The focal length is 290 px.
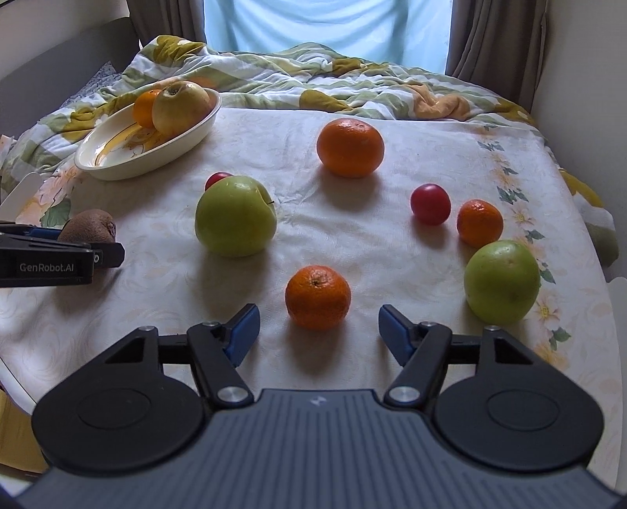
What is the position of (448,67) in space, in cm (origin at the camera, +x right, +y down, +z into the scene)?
(63.0, -83.0, 112.1)

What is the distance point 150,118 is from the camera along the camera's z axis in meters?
0.302

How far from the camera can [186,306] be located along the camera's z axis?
167mm

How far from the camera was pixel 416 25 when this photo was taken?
1.077 m

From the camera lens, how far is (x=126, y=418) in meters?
0.041

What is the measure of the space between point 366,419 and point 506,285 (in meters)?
0.125

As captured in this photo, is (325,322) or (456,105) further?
(456,105)

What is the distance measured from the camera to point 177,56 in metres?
0.850

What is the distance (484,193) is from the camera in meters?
0.237

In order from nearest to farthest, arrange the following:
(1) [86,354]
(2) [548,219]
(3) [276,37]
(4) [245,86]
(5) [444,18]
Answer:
(1) [86,354], (2) [548,219], (4) [245,86], (5) [444,18], (3) [276,37]

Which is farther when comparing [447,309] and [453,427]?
[447,309]

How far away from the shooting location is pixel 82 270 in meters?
0.133

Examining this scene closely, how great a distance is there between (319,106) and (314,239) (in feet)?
1.899

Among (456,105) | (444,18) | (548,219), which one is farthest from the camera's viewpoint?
(444,18)

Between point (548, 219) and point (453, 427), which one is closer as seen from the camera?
point (453, 427)

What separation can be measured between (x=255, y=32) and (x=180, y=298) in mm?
1601

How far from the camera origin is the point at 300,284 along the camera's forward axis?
0.150 m

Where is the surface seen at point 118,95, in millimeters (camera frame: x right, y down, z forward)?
(-757, -555, 824)

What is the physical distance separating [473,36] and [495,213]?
125.7 cm

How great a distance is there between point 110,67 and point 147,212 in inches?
57.91

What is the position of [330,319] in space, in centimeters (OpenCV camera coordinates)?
(0.7, 4.1, 14.6)

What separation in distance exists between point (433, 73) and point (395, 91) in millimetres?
505

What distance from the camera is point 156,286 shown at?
0.176 metres
